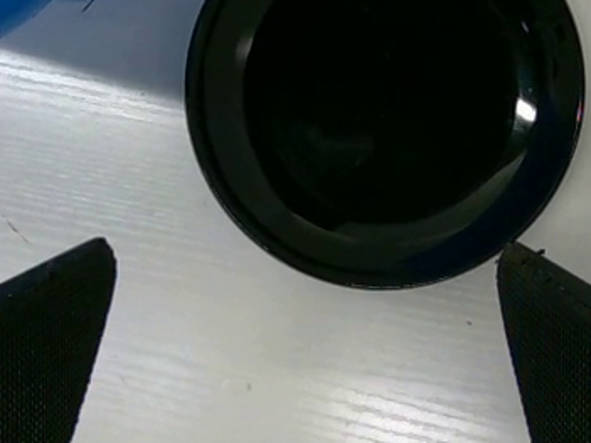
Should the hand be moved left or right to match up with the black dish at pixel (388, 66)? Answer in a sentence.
Relative to my fingers, the black dish is on my right.
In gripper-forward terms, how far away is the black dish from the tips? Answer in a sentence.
The black dish lies ahead of the gripper tips, along the gripper axis, by 11.5 cm.
